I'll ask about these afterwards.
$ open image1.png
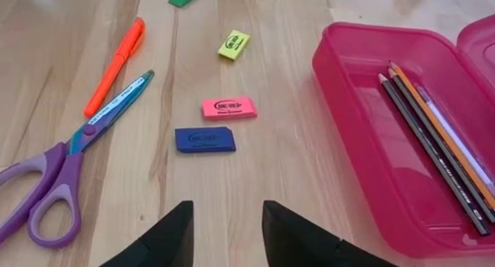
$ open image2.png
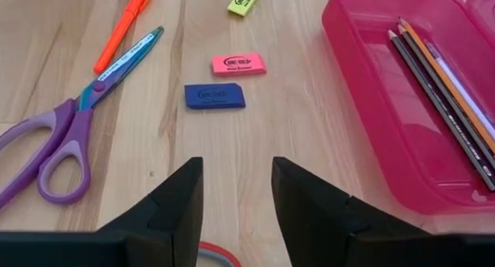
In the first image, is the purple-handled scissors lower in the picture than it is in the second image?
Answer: yes
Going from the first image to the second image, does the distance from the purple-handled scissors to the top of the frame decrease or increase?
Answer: decrease
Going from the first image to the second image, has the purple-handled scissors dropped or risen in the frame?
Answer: risen
